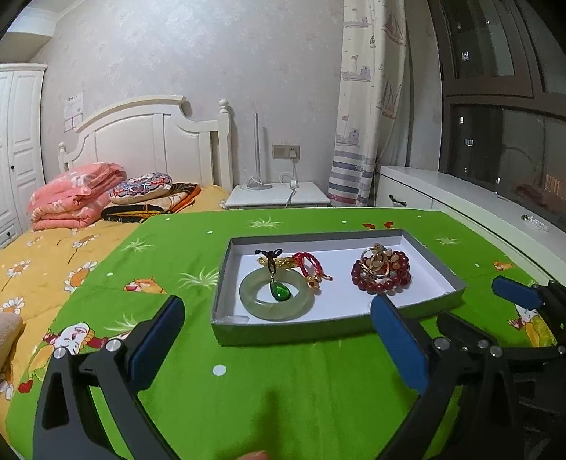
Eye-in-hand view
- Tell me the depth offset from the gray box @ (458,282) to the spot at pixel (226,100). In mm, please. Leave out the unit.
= 988
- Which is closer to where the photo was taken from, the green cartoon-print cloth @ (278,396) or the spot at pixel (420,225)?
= green cartoon-print cloth @ (278,396)
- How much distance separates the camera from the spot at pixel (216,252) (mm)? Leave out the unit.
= 356
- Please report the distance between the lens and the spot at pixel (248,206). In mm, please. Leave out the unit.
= 1105
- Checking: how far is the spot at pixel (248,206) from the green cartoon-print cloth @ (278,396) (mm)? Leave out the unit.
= 1004
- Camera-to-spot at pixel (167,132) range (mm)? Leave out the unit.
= 1244
